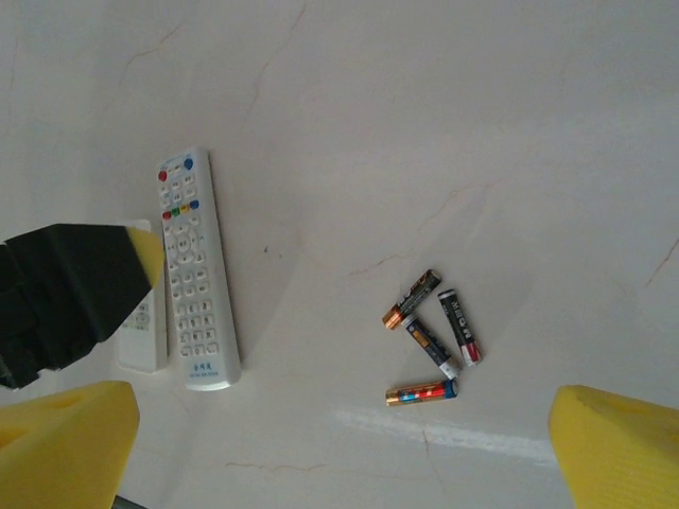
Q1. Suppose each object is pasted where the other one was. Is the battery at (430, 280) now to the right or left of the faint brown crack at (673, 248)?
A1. right

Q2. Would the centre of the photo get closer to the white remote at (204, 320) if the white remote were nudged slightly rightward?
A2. yes

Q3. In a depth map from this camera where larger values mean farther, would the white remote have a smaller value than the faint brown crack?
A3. no

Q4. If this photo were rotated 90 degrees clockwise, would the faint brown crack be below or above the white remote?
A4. below

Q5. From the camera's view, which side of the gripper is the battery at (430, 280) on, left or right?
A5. right

